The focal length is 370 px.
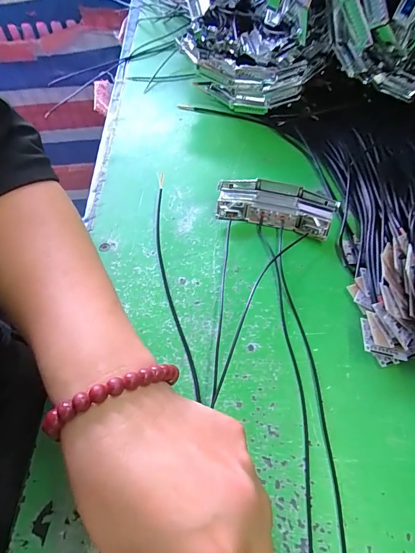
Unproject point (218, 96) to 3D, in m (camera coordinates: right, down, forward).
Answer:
(0.012, -0.204, 0.415)

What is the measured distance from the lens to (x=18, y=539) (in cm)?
20.7

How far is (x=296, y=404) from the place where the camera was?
0.241 metres

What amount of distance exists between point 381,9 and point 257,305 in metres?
0.244

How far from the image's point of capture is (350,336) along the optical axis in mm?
265

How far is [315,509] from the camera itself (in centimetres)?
20.9

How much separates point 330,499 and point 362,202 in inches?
9.16

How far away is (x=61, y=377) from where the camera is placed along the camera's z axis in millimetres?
167

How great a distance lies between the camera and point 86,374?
0.167m

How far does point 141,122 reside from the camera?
41.2 cm

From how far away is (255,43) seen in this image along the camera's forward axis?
0.413 metres

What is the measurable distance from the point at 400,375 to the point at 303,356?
0.065m

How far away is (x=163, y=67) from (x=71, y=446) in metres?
0.447

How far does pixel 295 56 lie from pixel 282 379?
0.303 metres

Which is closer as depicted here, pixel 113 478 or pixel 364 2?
pixel 113 478

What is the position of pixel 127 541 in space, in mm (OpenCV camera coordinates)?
(-32, 106, 146)

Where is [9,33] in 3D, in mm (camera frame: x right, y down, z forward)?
(-419, -513, 774)

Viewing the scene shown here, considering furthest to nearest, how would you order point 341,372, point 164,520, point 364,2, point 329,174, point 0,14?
1. point 0,14
2. point 329,174
3. point 364,2
4. point 341,372
5. point 164,520

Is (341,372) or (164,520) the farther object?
(341,372)

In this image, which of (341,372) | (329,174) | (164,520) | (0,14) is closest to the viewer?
(164,520)

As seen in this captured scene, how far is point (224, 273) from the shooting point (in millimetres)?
298

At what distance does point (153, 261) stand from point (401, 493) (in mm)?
231

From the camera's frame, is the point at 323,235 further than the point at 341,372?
Yes
